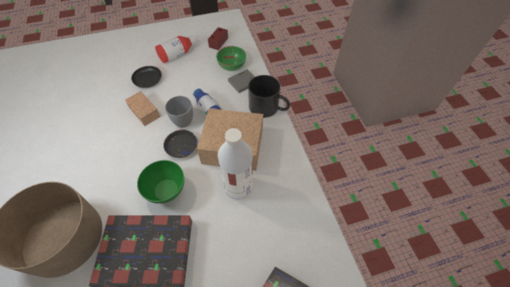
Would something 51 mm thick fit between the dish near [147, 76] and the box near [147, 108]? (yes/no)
no

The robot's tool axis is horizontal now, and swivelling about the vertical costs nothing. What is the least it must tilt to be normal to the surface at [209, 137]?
90°

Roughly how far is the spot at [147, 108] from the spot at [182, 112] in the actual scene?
93 mm

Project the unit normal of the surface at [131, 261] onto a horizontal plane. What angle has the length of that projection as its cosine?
90°

